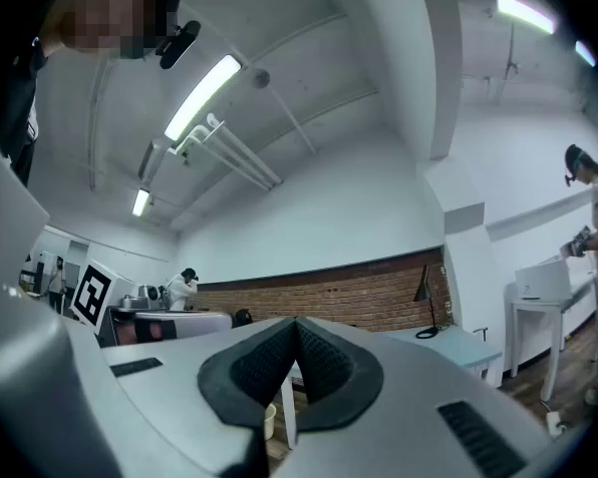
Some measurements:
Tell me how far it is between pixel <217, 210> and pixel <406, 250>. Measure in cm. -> About 335.5 cm.
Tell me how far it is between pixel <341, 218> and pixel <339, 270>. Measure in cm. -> About 53.8 cm.
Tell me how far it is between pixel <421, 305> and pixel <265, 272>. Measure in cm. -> About 172.0 cm.
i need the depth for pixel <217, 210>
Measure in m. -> It's 3.016 m away.
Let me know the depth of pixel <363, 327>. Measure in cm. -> Close to 125.0 cm.
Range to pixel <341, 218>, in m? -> Close to 1.554 m.
